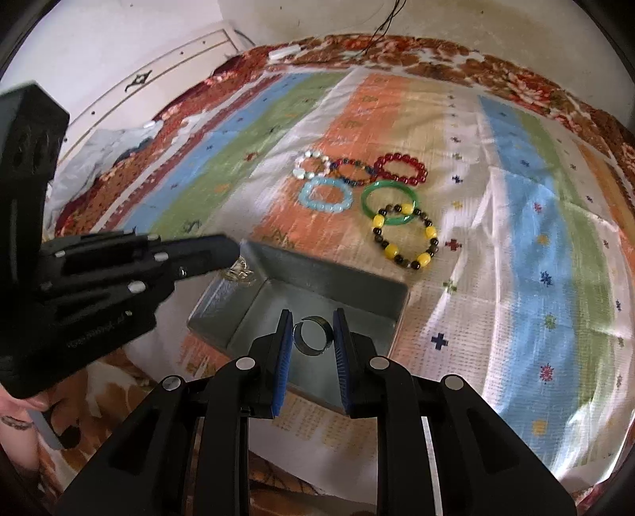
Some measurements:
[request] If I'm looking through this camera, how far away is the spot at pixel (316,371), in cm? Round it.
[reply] 19 cm
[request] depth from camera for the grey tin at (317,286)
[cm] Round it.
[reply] 21 cm
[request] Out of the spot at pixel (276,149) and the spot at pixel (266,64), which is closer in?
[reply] The spot at pixel (276,149)
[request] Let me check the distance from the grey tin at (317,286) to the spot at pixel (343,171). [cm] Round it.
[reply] 19 cm
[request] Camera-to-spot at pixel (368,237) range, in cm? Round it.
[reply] 27 cm
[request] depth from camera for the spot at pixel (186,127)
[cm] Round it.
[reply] 55 cm
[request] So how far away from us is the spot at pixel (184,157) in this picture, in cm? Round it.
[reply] 44 cm
